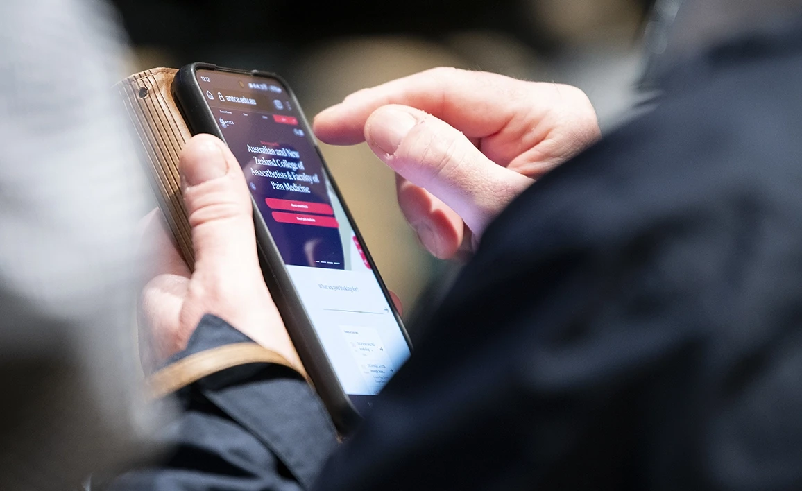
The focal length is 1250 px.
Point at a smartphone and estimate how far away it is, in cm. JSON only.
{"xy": [304, 236], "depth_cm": 49.5}
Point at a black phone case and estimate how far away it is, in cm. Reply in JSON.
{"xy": [272, 255], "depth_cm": 47.3}
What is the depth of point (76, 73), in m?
0.44
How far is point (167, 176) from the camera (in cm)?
46.2
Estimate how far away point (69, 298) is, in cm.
44.1
